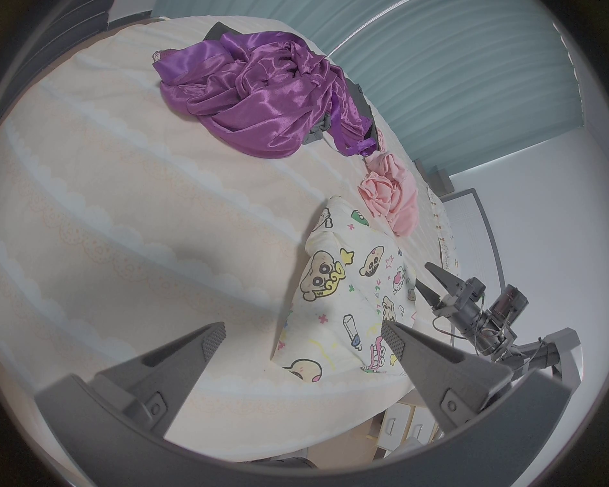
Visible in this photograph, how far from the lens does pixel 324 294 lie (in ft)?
0.473

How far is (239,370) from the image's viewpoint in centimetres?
11.4

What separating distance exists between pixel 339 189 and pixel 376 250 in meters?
0.125

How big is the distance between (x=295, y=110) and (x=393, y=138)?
1.078 metres

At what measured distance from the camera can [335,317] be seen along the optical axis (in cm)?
13.9

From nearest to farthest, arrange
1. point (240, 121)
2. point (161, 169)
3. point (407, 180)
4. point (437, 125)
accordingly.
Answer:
point (161, 169), point (240, 121), point (407, 180), point (437, 125)

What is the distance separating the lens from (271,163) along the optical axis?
0.637ft

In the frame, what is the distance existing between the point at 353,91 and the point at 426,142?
1616 mm

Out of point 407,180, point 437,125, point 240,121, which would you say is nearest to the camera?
point 240,121

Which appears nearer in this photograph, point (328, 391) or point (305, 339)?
point (305, 339)

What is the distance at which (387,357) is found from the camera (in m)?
0.182

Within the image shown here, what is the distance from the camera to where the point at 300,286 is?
0.157 meters

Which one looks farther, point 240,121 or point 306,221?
point 306,221

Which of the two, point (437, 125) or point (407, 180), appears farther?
point (437, 125)

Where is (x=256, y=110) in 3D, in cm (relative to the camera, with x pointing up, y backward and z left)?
(13.6, -13.9, 4.8)

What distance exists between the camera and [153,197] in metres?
0.103

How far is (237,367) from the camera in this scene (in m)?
0.114

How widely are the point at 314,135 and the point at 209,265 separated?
0.911ft

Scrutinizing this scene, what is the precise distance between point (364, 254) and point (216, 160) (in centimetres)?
20.0

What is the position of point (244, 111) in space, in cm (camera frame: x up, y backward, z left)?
(13.4, -13.6, 6.1)

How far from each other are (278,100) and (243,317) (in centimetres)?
22.1

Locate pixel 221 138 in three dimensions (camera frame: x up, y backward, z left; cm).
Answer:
(11.7, -15.5, 9.2)

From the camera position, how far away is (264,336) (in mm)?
138
